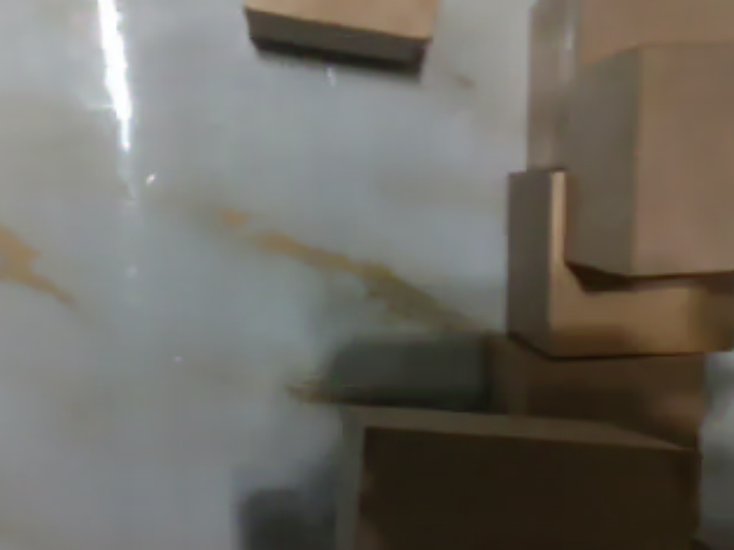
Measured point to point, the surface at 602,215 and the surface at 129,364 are 7.0 in apart.
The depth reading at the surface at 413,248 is 15.2 in.
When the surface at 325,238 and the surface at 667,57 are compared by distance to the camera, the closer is the surface at 667,57.
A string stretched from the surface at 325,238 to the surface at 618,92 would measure 5.2 in.
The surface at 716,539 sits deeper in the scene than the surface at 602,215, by 4.5 in.
